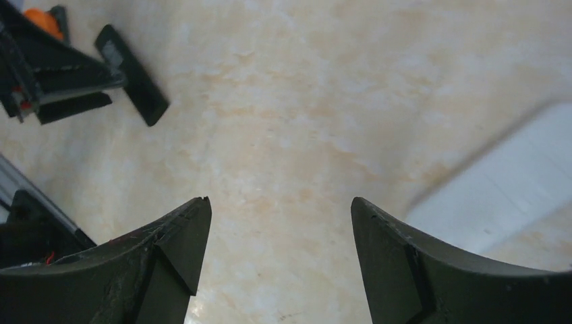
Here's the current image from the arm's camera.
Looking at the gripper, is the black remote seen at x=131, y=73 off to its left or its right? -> Left.
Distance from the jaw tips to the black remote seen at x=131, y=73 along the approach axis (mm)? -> 235 millimetres.
